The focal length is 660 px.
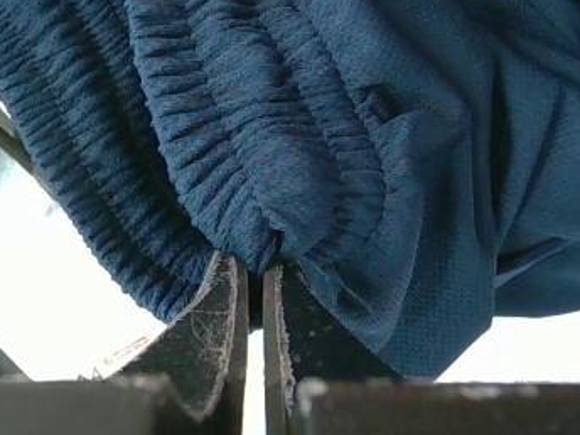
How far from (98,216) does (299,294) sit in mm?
74

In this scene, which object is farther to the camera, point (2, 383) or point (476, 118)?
point (476, 118)

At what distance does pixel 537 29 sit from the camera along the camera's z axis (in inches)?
7.57

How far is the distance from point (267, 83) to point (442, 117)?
4.2 centimetres

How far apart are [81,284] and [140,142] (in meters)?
0.132

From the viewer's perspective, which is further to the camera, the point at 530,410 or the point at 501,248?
the point at 501,248

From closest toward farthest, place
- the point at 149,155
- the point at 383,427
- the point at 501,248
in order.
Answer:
the point at 383,427
the point at 149,155
the point at 501,248

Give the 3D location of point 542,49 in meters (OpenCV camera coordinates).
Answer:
(0.072, -0.048, 0.187)

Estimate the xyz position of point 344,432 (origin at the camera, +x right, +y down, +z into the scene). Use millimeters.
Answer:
(3, 11, 34)

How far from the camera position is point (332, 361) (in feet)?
0.276

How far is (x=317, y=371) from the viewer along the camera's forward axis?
0.080m

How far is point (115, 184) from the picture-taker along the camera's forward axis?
0.544 ft

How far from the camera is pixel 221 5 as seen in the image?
0.152m

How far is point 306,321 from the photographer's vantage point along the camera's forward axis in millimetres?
98

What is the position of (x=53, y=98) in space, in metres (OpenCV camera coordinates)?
(-0.062, -0.031, 0.169)

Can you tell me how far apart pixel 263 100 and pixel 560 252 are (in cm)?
11.3

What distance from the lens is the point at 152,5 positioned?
0.148m

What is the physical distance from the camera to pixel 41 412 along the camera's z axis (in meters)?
0.034

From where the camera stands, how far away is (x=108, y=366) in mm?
285

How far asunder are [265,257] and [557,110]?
0.322 feet

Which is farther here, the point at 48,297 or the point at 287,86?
the point at 48,297

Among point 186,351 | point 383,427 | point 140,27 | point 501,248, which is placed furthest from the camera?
point 501,248

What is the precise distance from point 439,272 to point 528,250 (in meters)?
0.051
